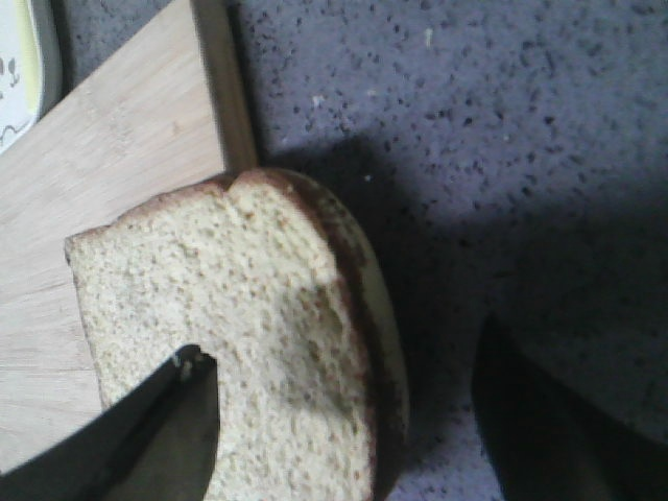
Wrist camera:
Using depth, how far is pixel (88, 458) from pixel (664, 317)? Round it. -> 0.11 metres
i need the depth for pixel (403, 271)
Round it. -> 0.15 metres
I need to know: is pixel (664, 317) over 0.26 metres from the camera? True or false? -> False
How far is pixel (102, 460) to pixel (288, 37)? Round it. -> 0.14 metres
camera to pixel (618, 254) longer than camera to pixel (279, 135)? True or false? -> False
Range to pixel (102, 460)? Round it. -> 0.07 metres
